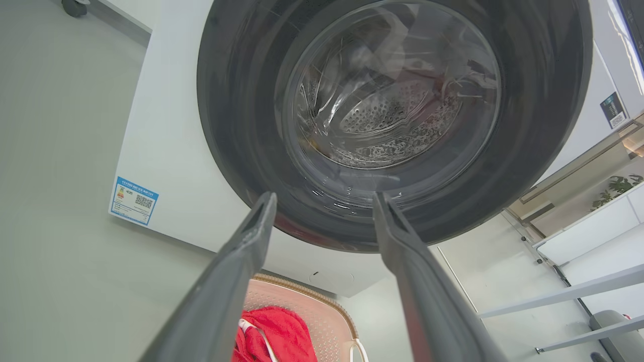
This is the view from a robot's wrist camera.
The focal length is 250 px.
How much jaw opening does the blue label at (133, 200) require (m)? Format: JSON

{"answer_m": 0.087}

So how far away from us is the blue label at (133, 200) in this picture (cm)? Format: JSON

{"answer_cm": 49.2}

